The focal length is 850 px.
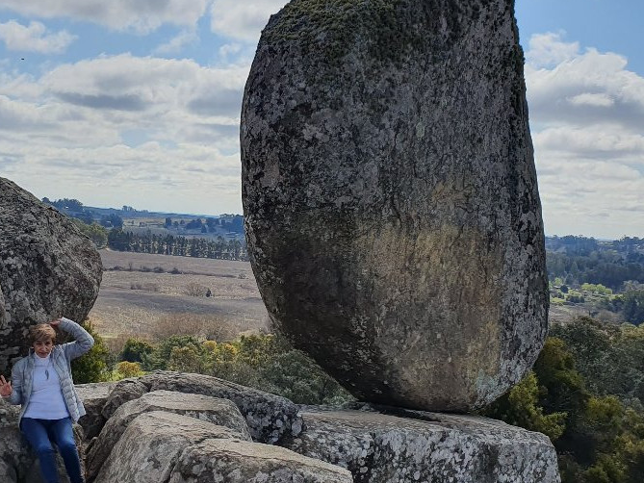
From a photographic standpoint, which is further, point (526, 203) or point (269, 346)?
point (269, 346)

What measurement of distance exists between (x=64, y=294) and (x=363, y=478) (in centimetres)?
403

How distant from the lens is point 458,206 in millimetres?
10292

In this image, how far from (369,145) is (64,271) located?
3858mm

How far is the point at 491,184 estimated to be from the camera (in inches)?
423

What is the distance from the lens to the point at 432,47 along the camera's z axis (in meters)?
9.80

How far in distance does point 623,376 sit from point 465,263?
34708 mm

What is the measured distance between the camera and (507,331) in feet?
36.5

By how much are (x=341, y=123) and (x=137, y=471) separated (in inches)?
160

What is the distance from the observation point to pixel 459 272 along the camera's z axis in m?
10.4

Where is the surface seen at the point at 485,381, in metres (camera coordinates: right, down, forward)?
(2.11, 1.81, 10.88)

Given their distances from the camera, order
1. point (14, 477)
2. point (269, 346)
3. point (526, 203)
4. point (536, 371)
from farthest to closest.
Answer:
point (269, 346) > point (536, 371) > point (526, 203) > point (14, 477)

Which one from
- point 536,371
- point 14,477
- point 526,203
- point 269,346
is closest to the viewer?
point 14,477

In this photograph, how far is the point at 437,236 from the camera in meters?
10.1

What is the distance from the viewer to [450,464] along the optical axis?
9475 millimetres

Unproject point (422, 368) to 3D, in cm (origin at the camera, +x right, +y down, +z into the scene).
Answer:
(121, 153, 1019)

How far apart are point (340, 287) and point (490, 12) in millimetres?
4086

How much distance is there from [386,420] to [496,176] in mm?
3467

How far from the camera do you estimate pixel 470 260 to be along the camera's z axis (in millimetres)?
10508

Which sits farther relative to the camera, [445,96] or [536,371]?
[536,371]

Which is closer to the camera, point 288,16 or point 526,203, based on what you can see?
point 288,16

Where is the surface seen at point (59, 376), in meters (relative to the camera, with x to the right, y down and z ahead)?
(-2.76, 1.42, 8.86)

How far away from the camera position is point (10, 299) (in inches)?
361
